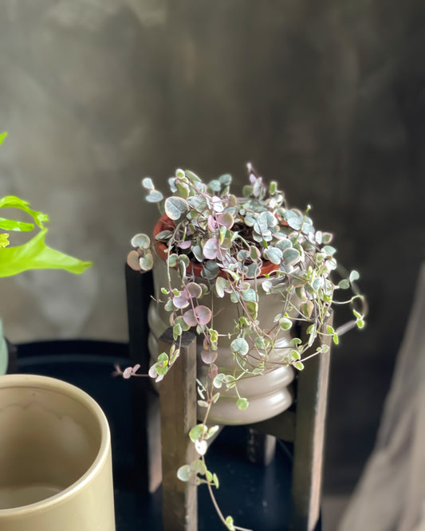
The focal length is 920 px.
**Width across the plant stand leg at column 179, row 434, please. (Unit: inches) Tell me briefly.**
Around 0.9 in, I'd say.

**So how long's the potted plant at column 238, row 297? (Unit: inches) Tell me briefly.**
It comes to about 11.2 in.

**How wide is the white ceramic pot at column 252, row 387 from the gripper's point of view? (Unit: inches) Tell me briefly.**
It's about 4.3 in across.

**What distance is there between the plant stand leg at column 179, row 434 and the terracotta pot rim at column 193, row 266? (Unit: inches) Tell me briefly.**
About 5.4 in apart.

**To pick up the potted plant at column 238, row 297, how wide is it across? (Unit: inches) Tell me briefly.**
Maybe 6.5 in.

